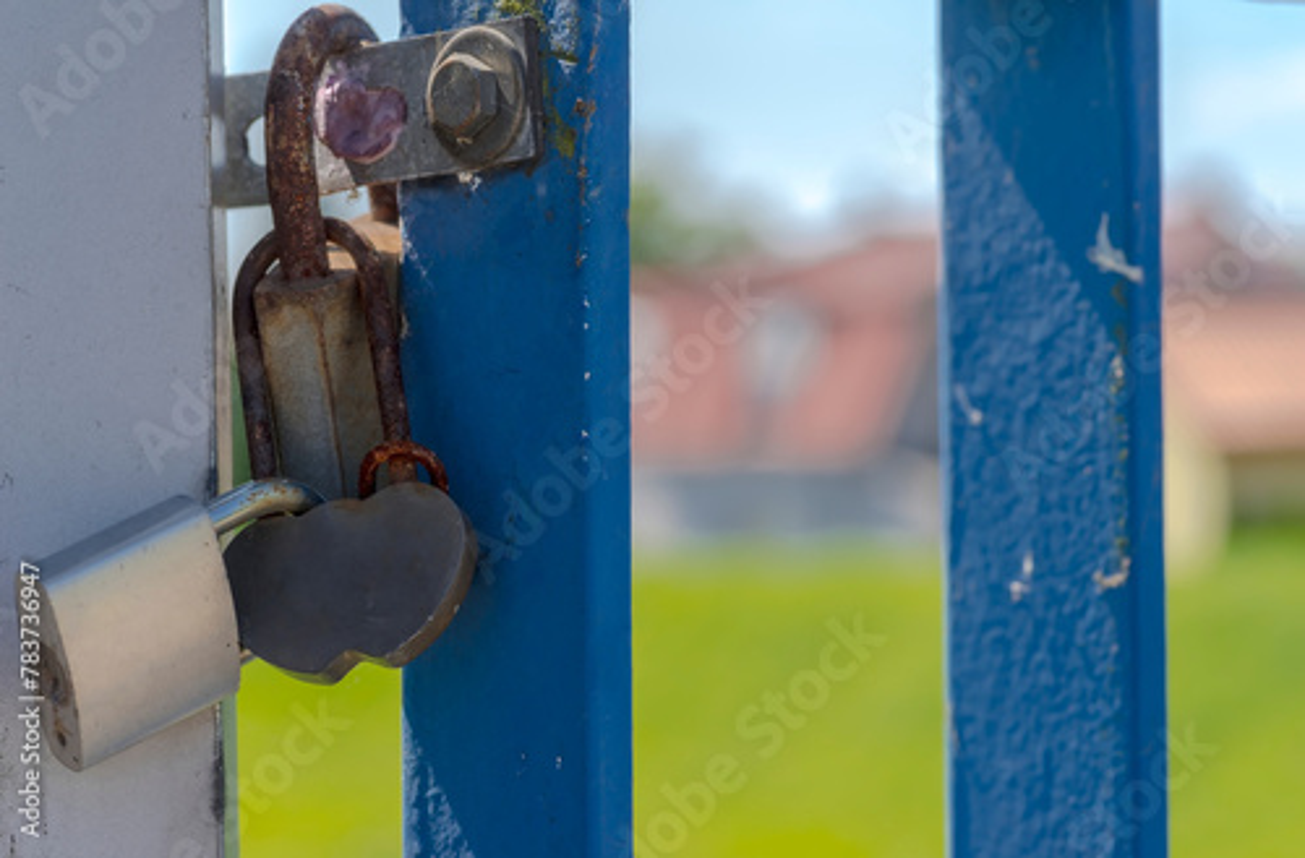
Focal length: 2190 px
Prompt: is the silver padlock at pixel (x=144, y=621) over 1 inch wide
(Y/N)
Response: Y

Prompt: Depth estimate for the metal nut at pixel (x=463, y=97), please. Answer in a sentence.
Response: That's 15 inches.

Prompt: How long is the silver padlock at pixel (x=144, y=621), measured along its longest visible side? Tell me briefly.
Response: Best guess, 2 inches.

